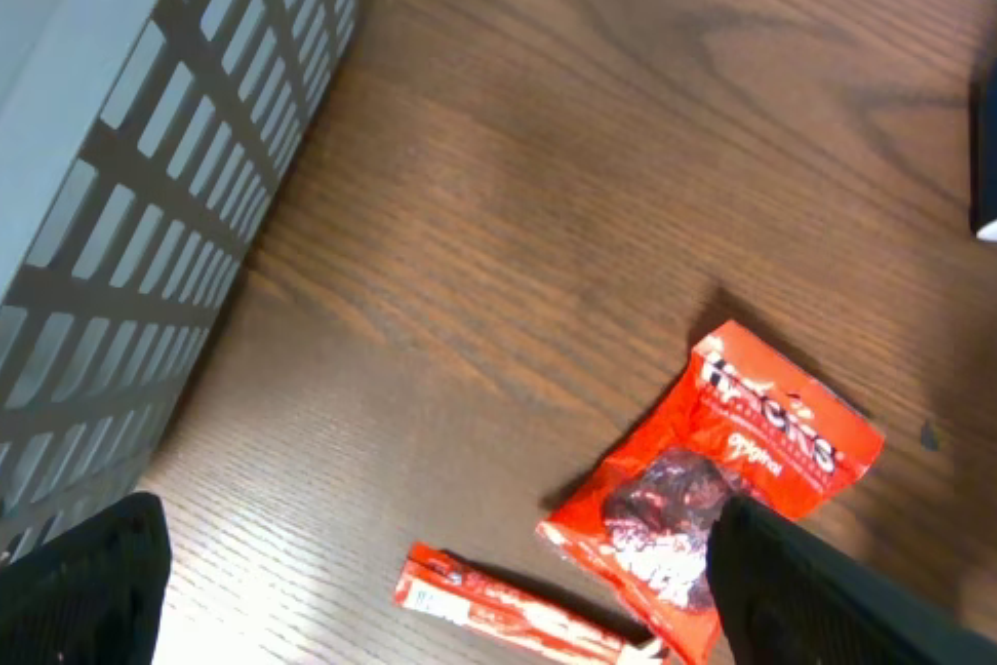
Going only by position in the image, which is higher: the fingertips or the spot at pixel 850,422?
The spot at pixel 850,422
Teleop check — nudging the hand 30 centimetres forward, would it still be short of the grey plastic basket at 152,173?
No
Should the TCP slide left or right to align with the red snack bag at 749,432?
right
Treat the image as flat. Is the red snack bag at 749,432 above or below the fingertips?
Above
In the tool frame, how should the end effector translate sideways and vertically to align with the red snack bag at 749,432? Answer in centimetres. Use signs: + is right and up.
(16.5, -14.4)
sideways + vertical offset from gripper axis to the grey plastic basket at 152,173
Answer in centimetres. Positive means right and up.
(-7.8, 2.1)
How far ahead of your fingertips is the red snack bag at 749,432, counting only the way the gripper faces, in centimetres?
21.0
